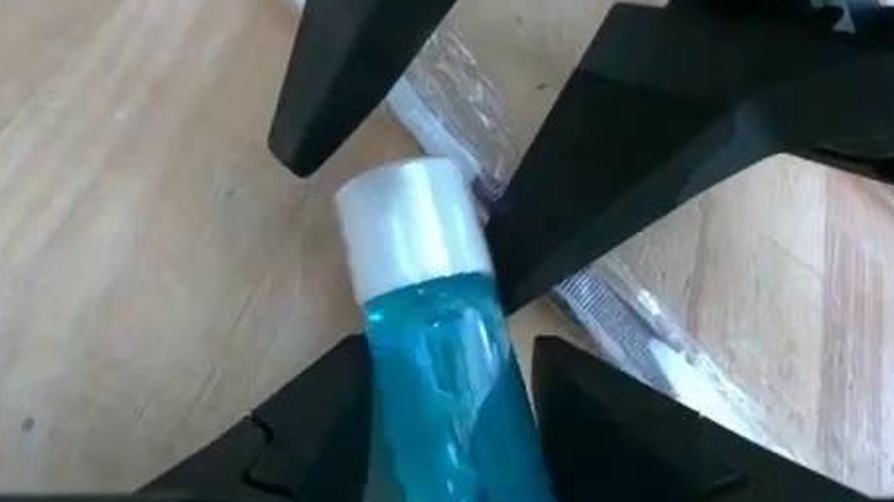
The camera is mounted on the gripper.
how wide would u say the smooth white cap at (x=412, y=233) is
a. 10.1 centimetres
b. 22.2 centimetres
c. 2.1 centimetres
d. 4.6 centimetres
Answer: c
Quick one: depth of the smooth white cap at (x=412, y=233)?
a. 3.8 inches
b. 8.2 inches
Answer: a
